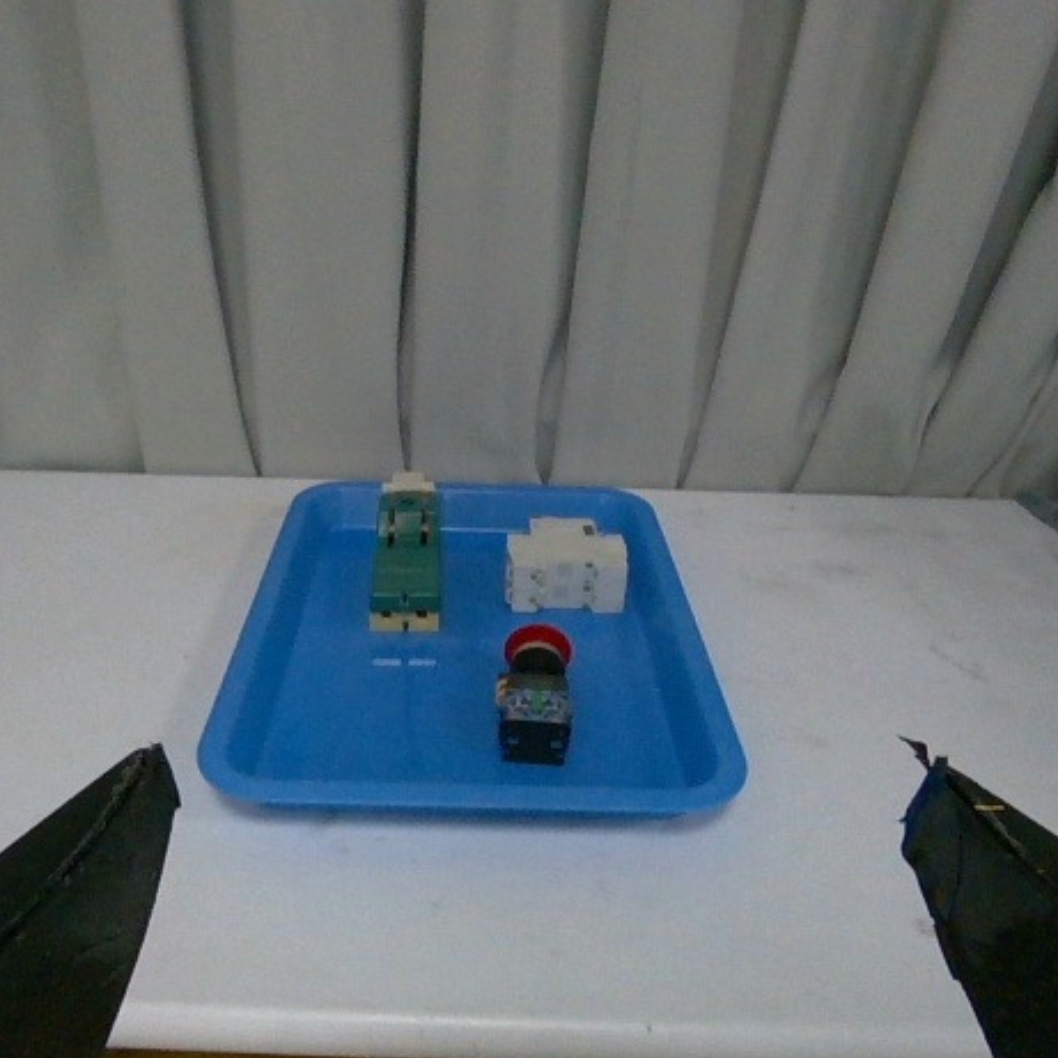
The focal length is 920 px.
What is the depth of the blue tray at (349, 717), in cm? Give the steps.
Real size ≈ 25.8 cm
Opposite edges: (239, 644), (705, 653)
Size in the image = √((705 − 239)² + (653 − 644)²) = 466 px
Distance = focal length × real size / size in the image = 920 × 25.8 / 466 = 50.9 cm
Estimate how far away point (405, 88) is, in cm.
57.9
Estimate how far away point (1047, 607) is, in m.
0.62
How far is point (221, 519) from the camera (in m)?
0.70
